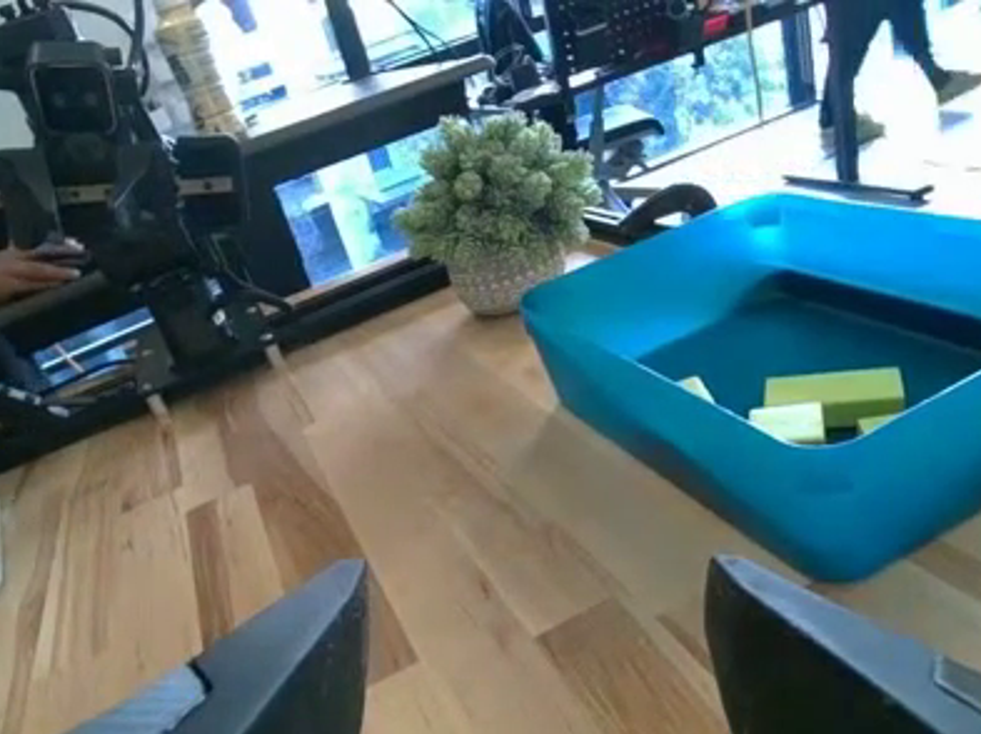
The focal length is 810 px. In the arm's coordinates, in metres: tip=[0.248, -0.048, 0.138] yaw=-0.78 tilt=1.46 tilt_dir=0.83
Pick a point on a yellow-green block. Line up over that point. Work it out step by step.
Yellow-green block: at (857, 395)
Where the gripper would land: below the image
Gap right in the image ≈ 0.136 m
Gap up in the image ≈ 0.255 m
Image right, in the arm's axes = (cos(yaw), sin(yaw)) = (cos(-0.78), sin(-0.78)) = (0.711, -0.703)
Image up, in the arm's axes = (-sin(yaw), cos(yaw)) = (0.703, 0.711)
Move = gap right × image right + gap up × image up = 0.136 × (0.711, -0.703) + 0.255 × (0.703, 0.711) = (0.276, 0.086) m
Goal = tip + move = (0.248, -0.048) + (0.276, 0.086) = (0.524, 0.038) m
Distance to move = √(0.276² + 0.086²) = 0.289 m
Lined up to begin with (within 0.02 m)? 0.289 ≥ 0.02, so no
